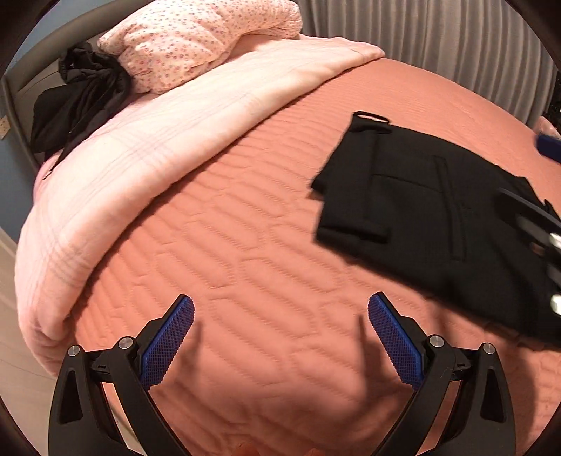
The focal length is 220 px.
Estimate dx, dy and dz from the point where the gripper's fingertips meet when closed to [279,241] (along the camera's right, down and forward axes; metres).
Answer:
(-0.002, -0.030, 0.034)

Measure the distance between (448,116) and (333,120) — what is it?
30.3 cm

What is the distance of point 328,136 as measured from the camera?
0.245m

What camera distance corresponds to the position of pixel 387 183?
0.555ft

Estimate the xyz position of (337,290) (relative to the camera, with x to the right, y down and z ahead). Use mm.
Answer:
(37, 38, 139)

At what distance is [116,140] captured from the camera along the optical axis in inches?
7.15

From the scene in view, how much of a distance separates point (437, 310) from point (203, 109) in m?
0.323

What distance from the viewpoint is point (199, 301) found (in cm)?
14.0

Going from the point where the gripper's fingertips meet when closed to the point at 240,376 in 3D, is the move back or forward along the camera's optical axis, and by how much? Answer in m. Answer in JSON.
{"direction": "back", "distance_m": 0.020}

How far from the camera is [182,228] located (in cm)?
17.8

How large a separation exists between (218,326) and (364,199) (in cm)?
14.2

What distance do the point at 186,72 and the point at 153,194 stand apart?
14.54 inches

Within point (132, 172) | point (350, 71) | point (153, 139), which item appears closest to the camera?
point (132, 172)

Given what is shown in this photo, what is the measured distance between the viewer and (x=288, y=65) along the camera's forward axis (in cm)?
33.2

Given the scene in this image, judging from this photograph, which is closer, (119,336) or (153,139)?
(119,336)

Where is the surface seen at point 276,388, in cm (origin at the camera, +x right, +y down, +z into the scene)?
(-0.4, 9.2, 10.5)

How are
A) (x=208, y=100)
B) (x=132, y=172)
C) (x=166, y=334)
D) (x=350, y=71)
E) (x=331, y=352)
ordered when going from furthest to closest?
(x=350, y=71) → (x=208, y=100) → (x=132, y=172) → (x=331, y=352) → (x=166, y=334)

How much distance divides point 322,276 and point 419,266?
70 millimetres

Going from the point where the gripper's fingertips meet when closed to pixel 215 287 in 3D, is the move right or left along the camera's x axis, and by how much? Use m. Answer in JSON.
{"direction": "left", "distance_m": 0.047}

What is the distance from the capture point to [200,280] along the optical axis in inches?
5.89

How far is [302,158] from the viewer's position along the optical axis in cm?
22.0

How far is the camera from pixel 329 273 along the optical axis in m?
0.147

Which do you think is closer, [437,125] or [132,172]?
[132,172]

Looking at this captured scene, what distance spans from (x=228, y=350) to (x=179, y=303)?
48mm

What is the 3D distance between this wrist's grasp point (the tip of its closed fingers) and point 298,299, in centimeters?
1.6

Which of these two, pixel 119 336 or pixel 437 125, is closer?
pixel 119 336

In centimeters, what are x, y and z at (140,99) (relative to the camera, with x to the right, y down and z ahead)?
(-36.3, -34.4, 38.3)
